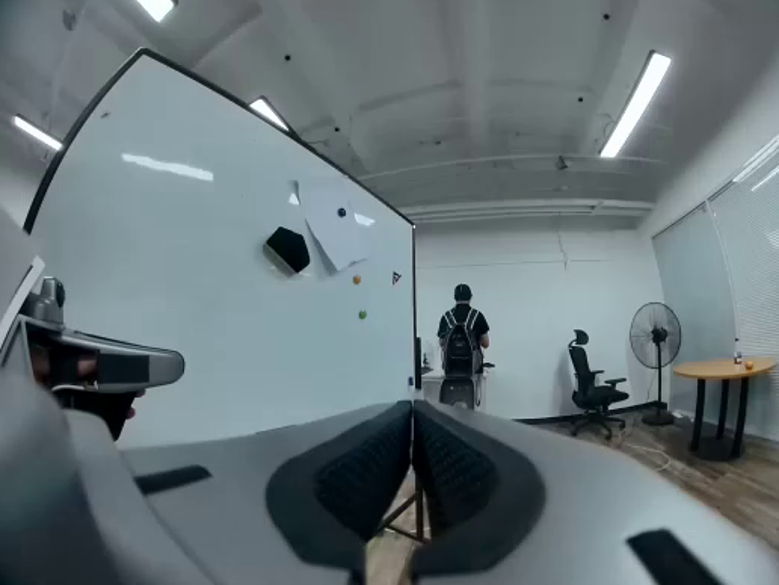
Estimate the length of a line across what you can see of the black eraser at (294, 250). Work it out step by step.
Real size ≈ 11.7 cm
Edges: (275, 230), (308, 264)
Size in the image = √((308 − 275)² + (264 − 230)²) = 47 px
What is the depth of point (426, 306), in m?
3.266
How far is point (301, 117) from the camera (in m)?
2.436
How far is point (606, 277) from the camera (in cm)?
268.5
